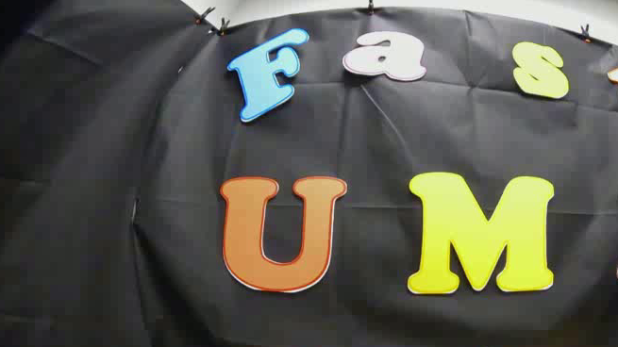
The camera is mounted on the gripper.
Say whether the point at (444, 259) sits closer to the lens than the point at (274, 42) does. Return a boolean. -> True
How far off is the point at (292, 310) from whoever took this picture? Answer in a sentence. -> In this image, the depth of the point at (292, 310) is roughly 63.5 cm.
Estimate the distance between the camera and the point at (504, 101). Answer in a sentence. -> In camera coordinates, the point at (504, 101) has a depth of 65.3 cm.
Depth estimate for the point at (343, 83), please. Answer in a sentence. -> The point at (343, 83) lies at roughly 79.3 cm from the camera.
